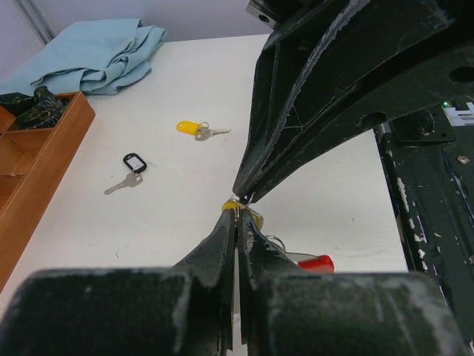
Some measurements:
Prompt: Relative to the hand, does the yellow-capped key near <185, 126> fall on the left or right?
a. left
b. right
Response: a. left

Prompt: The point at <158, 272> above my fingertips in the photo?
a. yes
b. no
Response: b. no

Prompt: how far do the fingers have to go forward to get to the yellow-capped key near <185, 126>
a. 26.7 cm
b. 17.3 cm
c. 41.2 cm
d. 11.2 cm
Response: a. 26.7 cm

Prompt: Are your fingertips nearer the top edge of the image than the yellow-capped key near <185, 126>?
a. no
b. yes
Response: a. no

